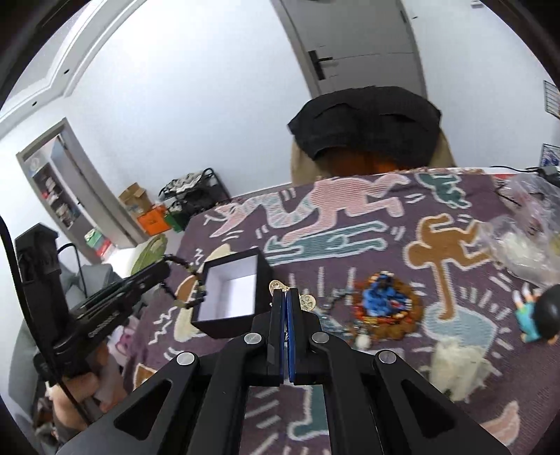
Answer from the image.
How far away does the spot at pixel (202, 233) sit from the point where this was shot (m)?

Estimated at 0.525 m.

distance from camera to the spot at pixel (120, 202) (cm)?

Roughly 210.6 cm.

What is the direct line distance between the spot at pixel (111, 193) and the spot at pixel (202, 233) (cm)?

~249.9 cm

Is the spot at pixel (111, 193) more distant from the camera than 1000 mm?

Yes.

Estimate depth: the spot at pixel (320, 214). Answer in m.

Estimated at 0.422 m.

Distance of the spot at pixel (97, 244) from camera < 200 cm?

No.

